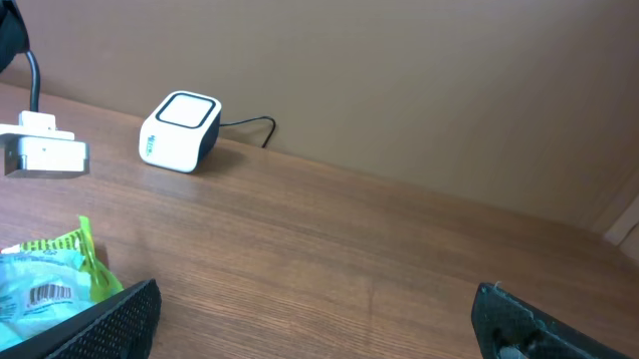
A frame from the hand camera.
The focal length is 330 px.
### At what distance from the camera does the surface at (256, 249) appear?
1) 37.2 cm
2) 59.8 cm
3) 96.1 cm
1

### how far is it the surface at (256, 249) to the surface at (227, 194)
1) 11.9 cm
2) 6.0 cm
1

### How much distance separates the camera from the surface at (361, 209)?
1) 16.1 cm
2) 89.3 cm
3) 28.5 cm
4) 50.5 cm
4

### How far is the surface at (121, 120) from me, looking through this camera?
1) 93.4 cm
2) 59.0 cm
2

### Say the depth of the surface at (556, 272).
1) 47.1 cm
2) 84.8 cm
1

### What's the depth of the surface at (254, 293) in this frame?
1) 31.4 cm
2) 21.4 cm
1

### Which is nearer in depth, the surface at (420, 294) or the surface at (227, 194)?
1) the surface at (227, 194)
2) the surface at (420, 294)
2

